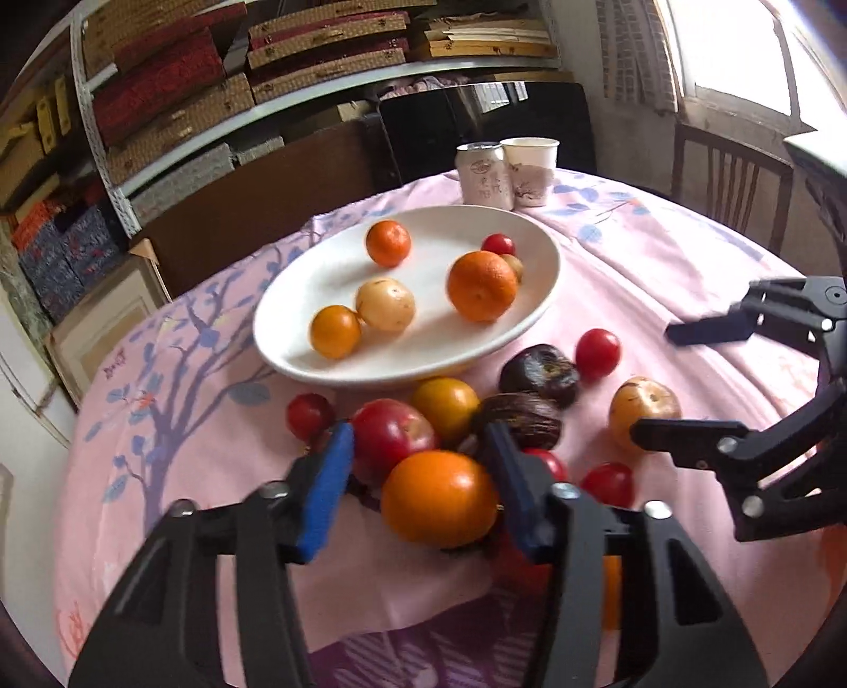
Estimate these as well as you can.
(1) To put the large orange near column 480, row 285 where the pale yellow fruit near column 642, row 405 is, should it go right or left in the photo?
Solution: right
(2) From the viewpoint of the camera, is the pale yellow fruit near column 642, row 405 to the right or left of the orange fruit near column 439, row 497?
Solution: right
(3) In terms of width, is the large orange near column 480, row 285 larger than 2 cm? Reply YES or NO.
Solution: YES.
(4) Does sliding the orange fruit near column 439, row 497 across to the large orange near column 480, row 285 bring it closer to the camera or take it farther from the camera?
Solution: farther
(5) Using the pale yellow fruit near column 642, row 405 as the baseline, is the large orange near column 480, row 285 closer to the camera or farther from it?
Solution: farther
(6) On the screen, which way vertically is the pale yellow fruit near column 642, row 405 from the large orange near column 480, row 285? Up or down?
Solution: down
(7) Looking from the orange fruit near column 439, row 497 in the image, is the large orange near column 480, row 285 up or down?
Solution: up
